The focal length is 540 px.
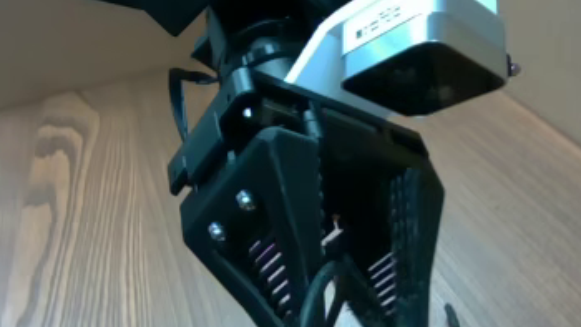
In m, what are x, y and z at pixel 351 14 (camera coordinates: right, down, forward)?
(0.021, -0.051, 0.188)

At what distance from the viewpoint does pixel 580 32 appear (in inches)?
22.46

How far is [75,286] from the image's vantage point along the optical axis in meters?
0.553

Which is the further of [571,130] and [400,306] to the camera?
[571,130]

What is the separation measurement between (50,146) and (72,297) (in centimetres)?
34.2

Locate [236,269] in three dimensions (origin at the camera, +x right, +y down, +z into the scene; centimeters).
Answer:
(-2.0, 3.9, 19.7)

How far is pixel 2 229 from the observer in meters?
0.657

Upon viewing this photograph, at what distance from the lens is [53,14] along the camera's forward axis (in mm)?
886

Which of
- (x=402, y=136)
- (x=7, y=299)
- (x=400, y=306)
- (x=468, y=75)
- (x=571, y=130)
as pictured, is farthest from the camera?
(x=571, y=130)

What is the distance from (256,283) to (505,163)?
0.488 meters

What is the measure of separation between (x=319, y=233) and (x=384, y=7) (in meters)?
0.076

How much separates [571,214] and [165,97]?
2.043ft

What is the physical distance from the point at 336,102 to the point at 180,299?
14.17 inches

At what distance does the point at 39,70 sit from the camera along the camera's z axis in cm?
92.0

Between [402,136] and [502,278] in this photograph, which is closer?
[402,136]

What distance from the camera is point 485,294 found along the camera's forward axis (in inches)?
18.24

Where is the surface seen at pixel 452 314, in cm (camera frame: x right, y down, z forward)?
(13.8, 12.9, 45.0)

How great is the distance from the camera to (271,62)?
0.239 meters

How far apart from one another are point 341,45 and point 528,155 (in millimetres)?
484

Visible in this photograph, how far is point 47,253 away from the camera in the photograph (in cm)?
60.4

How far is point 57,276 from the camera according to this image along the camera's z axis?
0.570 metres

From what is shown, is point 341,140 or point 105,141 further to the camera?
point 105,141

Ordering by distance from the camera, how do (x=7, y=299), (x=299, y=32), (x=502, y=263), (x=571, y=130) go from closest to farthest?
(x=299, y=32) < (x=502, y=263) < (x=7, y=299) < (x=571, y=130)
